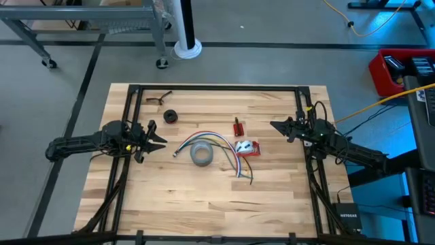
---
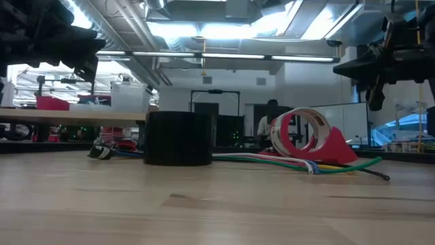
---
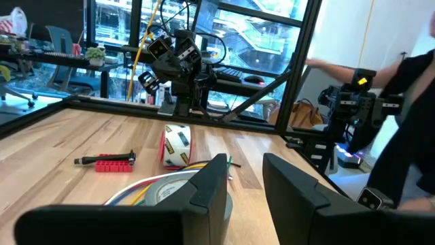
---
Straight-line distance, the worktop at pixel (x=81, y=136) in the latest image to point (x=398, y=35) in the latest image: 3.60 m.
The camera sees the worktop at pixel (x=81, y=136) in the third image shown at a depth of 0.52 m.
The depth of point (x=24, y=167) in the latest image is 0.37 m.
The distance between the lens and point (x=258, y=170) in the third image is 0.53 m.
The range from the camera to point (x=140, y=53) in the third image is 1.06 m.
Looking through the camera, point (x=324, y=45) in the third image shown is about 3.20 m away.
